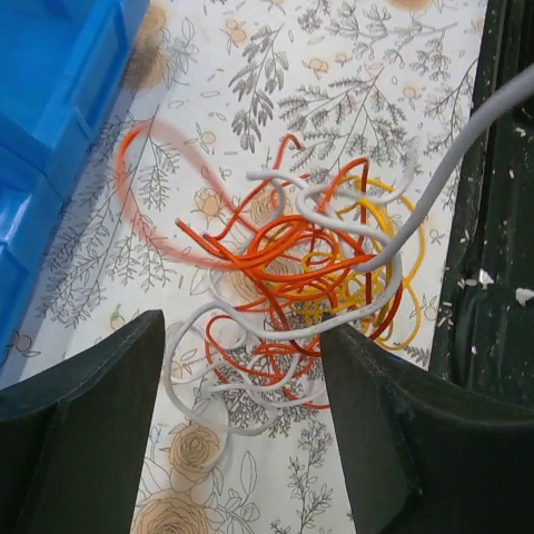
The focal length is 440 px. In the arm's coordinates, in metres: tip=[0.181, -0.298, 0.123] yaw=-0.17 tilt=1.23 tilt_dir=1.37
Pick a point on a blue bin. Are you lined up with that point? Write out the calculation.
Blue bin: at (8, 82)
Spot straight below the gripper: (230, 365)
Error right in the image ≈ -0.150 m
Error up in the image ≈ 0.181 m
Image right, in the arm's axes = (cos(yaw), sin(yaw)) = (cos(-0.17), sin(-0.17)) = (0.986, -0.169)
Image up, in the arm's axes = (-sin(yaw), cos(yaw)) = (0.169, 0.986)
Move = error right × image right + error up × image up = -0.150 × (0.986, -0.169) + 0.181 × (0.169, 0.986) = (-0.117, 0.204) m
New position = tip + move = (0.181, -0.298) + (-0.117, 0.204) = (0.064, -0.094) m
Distance to move = √((-0.117)² + 0.204²) = 0.235 m
Lined up (within 0.02 m)? 0.235 ≥ 0.02, so no
